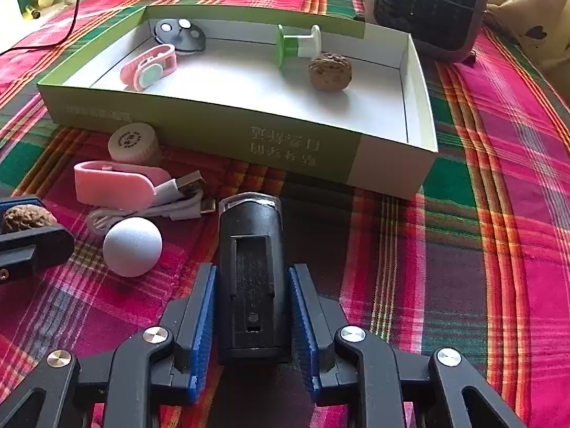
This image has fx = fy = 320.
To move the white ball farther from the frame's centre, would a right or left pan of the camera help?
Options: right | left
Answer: right
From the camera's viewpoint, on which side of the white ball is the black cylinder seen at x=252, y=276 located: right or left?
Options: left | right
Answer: right
